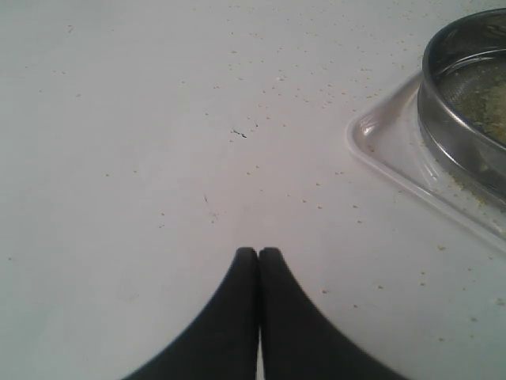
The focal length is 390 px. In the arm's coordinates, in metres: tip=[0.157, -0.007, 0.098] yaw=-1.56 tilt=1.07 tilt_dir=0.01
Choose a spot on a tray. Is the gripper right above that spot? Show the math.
Tray: pixel (383, 138)
Spot straight below the gripper: (251, 370)
Offset right in the picture ≈ 0.104 m
Offset up in the picture ≈ 0.167 m
Picture right, in the arm's axes = (cos(yaw), sin(yaw)) = (cos(-1.56), sin(-1.56)) = (0.011, -1.000)
Picture up, in the arm's axes = (-sin(yaw), cos(yaw)) = (1.000, 0.011)
Move = offset right · picture right + offset up · picture up = 0.104 · (0.011, -1.000) + 0.167 · (1.000, 0.011) = (0.168, -0.102) m
Target = tip + move = (0.157, -0.007) + (0.168, -0.102) = (0.325, -0.109) m
Length of the move = √(0.168² + (-0.102)²) = 0.197 m
Lined up (within 0.02 m)? 0.197 ≥ 0.02, so no
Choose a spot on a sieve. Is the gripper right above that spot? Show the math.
Sieve: pixel (462, 87)
Spot straight below the gripper: (251, 370)
Offset right in the picture ≈ 0.177 m
Offset up in the picture ≈ 0.217 m
Picture right, in the arm's axes = (cos(yaw), sin(yaw)) = (cos(-1.56), sin(-1.56)) = (0.011, -1.000)
Picture up, in the arm's axes = (-sin(yaw), cos(yaw)) = (1.000, 0.011)
Move = offset right · picture right + offset up · picture up = 0.177 · (0.011, -1.000) + 0.217 · (1.000, 0.011) = (0.219, -0.175) m
Target = tip + move = (0.157, -0.007) + (0.219, -0.175) = (0.376, -0.182) m
Length of the move = √(0.219² + (-0.175)²) = 0.280 m
Lined up (within 0.02 m)? 0.280 ≥ 0.02, so no
